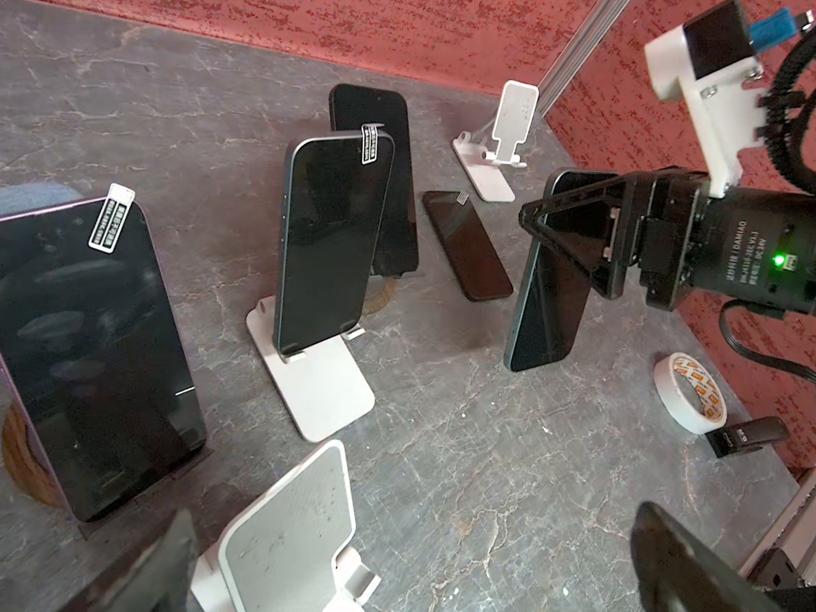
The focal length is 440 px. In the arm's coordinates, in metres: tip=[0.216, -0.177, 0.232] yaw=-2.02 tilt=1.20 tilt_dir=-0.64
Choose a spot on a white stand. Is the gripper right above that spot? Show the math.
White stand: at (329, 397)
Spot straight below the gripper: (268, 604)
Error right in the picture ≈ 0.038 m
Error up in the picture ≈ 0.131 m
Picture right, in the arm's axes = (cos(yaw), sin(yaw)) = (cos(-2.02), sin(-2.02)) = (-0.434, -0.901)
Picture up, in the arm's axes = (-sin(yaw), cos(yaw)) = (0.901, -0.434)
Move = error right · picture right + error up · picture up = 0.038 · (-0.434, -0.901) + 0.131 · (0.901, -0.434) = (0.102, -0.091) m
Target = tip + move = (0.216, -0.177) + (0.102, -0.091) = (0.318, -0.268) m
Distance to move = √(0.102² + (-0.091)²) = 0.137 m
Lined up (within 0.02 m)? 0.137 ≥ 0.02, so no
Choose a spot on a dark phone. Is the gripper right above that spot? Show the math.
Dark phone: at (334, 182)
Spot straight below the gripper: (268, 604)
Error right in the picture ≈ -0.013 m, ignoring height (the point only appears right of the landing spot because of the viewpoint)
Error up in the picture ≈ 0.181 m
Picture right, in the arm's axes = (cos(yaw), sin(yaw)) = (cos(-2.02), sin(-2.02)) = (-0.434, -0.901)
Picture up, in the arm's axes = (-sin(yaw), cos(yaw)) = (0.901, -0.434)
Move = error right · picture right + error up · picture up = -0.013 · (-0.434, -0.901) + 0.181 · (0.901, -0.434) = (0.169, -0.067) m
Target = tip + move = (0.216, -0.177) + (0.169, -0.067) = (0.385, -0.244) m
Distance to move = √(0.169² + (-0.067)²) = 0.182 m
Lined up (within 0.02 m)? 0.182 ≥ 0.02, so no
